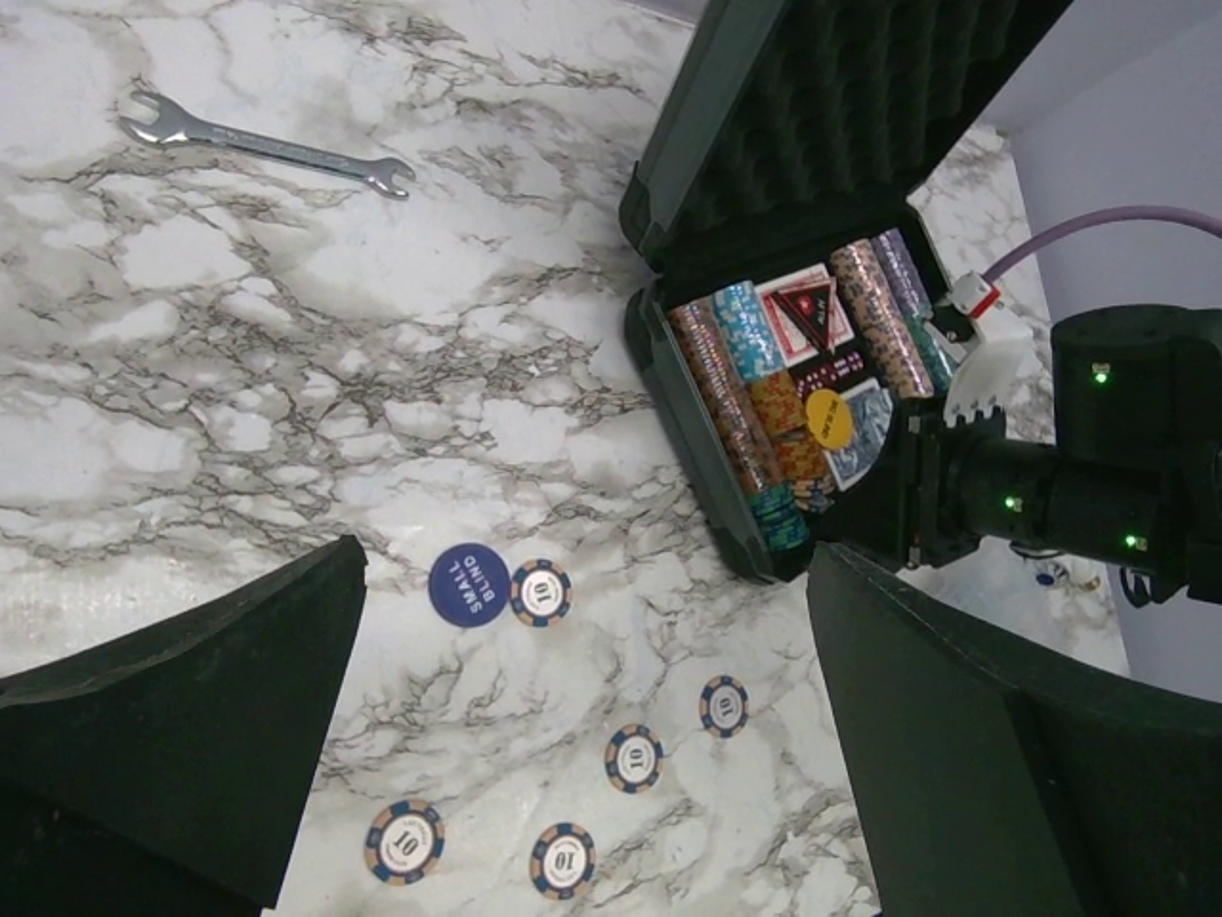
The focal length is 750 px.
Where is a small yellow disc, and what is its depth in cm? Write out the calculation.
Position in the image: (829, 419)
Endpoints: (822, 391), (837, 448)
Apparent span = √((837 − 822)² + (448 − 391)²) = 59 px
Actual span ≈ 4.5 cm
Depth = focal length × actual span / apparent span = 750 × 4.5 / 59 = 57.2 cm
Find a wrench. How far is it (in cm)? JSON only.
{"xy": [176, 125], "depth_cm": 39.7}
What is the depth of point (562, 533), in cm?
46.6
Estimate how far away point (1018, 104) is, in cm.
81.5
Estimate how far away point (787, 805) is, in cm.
51.3
